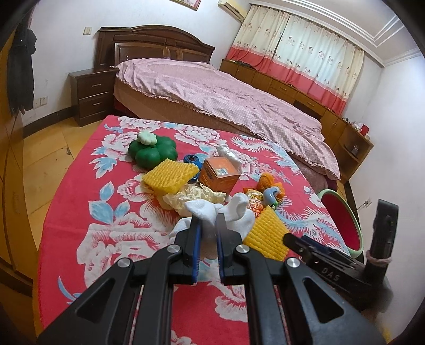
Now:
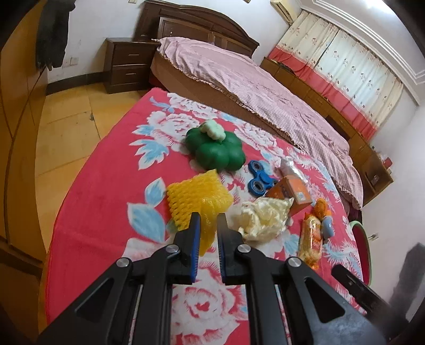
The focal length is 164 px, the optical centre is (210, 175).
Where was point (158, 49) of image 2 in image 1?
[117, 75]
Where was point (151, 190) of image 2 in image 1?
[104, 191]
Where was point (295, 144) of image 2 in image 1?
[254, 134]
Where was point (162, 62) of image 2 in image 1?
[123, 87]
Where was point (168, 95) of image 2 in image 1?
[119, 119]
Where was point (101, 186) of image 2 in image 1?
[72, 194]
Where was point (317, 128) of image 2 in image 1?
[280, 114]
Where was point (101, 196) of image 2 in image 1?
[72, 200]
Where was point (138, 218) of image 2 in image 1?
[95, 210]
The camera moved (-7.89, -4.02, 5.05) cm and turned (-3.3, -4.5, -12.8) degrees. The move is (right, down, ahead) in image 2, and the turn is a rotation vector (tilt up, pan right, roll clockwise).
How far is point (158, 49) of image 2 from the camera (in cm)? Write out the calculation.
Match in image 1: (117, 75)
Lens distortion: too large to triangulate
Depth ≈ 104.9 cm
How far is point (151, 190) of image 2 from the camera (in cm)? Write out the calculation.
Match in image 1: (104, 191)
Lens distortion: too large to triangulate
Depth ≈ 17.1 cm
